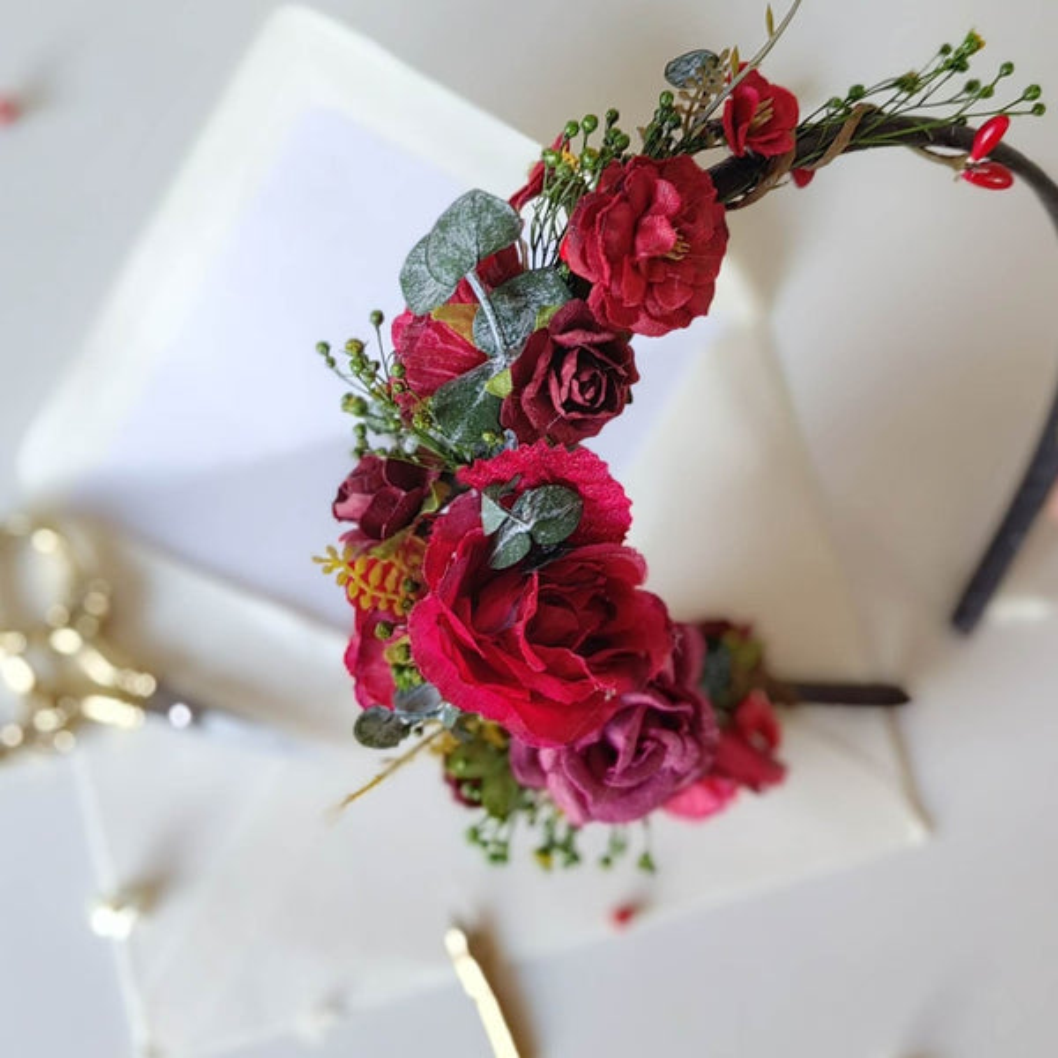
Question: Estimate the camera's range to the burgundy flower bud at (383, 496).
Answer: Around 37.8 cm.

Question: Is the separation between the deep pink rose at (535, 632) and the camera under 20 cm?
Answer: No.

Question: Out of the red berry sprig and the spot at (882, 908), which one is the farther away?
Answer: The spot at (882, 908).

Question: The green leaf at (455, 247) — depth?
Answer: Around 34.9 cm.

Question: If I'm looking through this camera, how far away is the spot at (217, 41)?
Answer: Around 49.8 cm.

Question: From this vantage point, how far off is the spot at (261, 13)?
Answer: Around 49.4 cm.

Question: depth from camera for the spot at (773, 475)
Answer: Around 51.0 cm.

